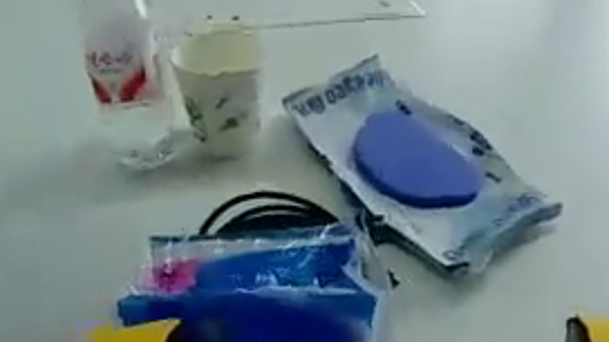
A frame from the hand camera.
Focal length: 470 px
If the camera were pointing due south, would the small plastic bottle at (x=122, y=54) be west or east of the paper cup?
East
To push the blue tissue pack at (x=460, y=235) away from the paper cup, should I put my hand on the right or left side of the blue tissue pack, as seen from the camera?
Left
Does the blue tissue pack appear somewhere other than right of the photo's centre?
No
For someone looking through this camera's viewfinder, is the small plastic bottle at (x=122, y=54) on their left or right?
Left
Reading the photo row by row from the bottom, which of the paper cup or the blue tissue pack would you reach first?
The blue tissue pack
